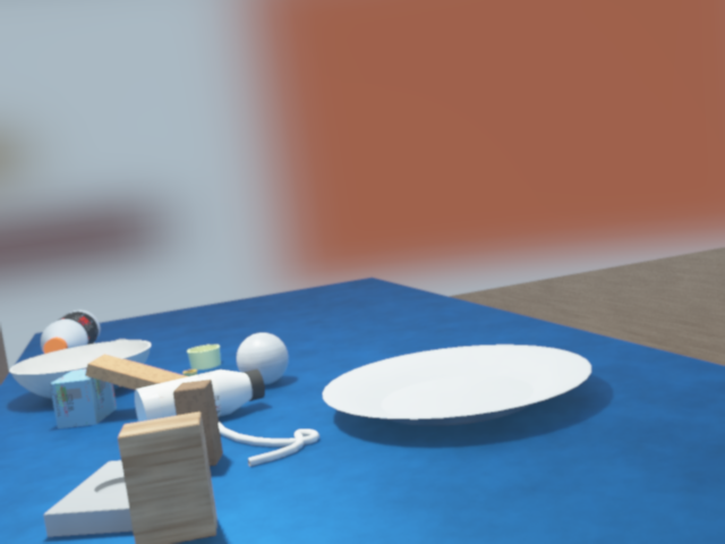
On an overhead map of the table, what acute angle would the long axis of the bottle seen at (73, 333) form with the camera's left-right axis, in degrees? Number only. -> 83
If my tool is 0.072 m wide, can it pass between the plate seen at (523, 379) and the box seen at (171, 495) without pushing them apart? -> yep
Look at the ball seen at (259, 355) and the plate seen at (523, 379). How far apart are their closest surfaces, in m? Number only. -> 0.103
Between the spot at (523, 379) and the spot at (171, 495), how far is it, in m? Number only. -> 0.379
